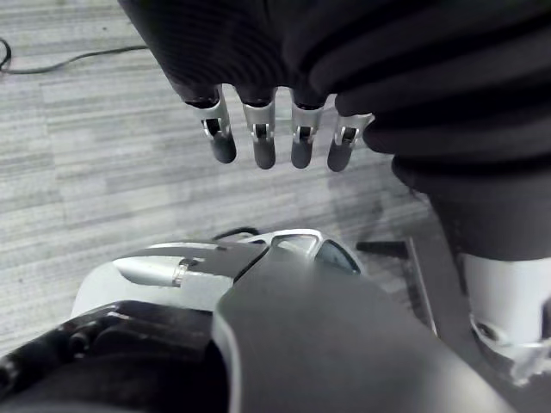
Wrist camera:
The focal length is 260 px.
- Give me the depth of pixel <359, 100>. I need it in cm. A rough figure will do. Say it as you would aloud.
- Six centimetres
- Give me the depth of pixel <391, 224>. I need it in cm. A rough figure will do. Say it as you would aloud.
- Seventy centimetres
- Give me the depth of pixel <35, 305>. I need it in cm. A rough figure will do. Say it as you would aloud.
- Fifty-five centimetres
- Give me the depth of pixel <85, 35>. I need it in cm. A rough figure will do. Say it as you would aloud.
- Sixty-one centimetres
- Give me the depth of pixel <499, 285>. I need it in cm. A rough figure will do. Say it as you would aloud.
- Eight centimetres
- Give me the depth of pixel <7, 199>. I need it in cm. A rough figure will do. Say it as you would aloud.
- Fifty-five centimetres
